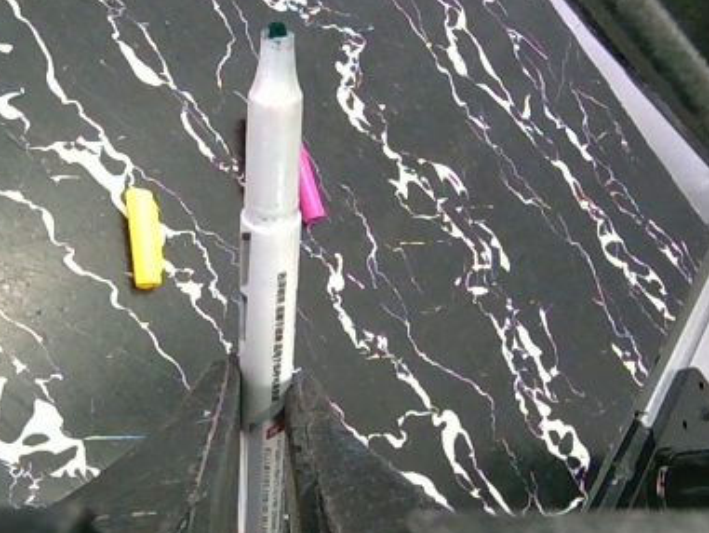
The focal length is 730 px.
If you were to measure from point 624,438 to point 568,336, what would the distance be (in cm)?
7.4

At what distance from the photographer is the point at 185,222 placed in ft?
1.072

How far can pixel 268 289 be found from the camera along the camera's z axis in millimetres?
121

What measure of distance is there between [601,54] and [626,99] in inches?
1.56

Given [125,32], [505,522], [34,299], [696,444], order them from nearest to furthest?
1. [505,522]
2. [34,299]
3. [125,32]
4. [696,444]

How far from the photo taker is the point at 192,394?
126 mm

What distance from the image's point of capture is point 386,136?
1.390 ft

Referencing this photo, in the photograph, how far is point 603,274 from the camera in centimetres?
51.4

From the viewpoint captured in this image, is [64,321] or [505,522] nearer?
[505,522]

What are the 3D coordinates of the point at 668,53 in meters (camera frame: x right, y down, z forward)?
(0.031, -0.021, 0.078)

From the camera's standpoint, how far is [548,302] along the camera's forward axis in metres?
0.468

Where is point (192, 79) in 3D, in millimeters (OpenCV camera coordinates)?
(-79, -91, 354)

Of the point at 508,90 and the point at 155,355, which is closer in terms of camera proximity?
the point at 155,355

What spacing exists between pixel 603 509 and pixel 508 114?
0.254m

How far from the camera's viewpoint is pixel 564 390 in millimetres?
453

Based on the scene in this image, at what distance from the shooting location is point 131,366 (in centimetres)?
29.1

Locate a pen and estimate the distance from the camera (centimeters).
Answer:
[274,198], 11.3 centimeters

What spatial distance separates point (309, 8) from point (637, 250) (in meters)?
0.294
